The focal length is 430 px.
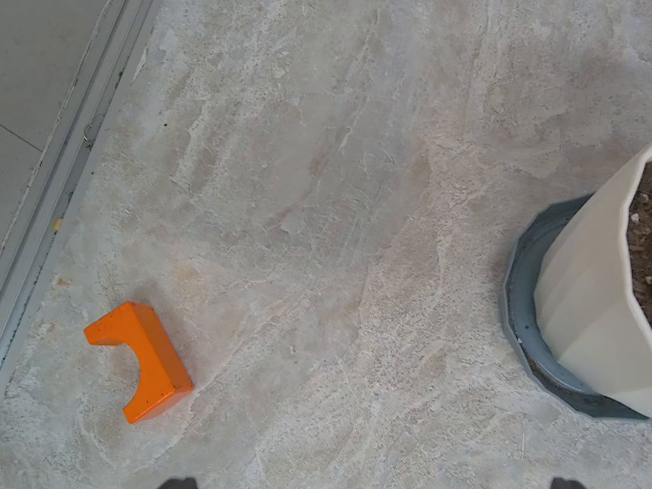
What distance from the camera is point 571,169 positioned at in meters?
0.291

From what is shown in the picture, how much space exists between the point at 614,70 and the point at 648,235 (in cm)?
17.8

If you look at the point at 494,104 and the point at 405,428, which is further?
the point at 494,104

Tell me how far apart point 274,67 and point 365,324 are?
19.1cm

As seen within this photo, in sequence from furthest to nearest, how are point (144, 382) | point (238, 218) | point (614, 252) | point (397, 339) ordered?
point (238, 218)
point (397, 339)
point (144, 382)
point (614, 252)

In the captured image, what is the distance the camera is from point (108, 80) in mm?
353

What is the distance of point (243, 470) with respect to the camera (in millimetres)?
265

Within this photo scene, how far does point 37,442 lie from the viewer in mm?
280

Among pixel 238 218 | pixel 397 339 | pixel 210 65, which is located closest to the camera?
pixel 397 339

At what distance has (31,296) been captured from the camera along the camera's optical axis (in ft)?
1.041

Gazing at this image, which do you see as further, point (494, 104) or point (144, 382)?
point (494, 104)

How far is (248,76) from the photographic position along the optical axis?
12.94 inches

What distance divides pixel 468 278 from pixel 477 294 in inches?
0.47

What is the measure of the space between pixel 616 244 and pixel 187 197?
262mm

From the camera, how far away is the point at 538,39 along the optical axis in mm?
316

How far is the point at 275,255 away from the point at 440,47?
7.63 inches

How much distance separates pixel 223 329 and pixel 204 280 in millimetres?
34

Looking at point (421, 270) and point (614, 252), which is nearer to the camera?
point (614, 252)

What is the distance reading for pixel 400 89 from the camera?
1.036ft

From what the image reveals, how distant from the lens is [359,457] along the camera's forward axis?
26.0 centimetres

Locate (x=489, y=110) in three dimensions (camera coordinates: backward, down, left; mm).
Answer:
(-306, -93, -122)

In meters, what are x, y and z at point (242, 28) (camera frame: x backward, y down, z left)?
(-0.339, -0.155, 0.062)

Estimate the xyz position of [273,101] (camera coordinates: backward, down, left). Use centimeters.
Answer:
(-32.2, -9.8, 3.7)
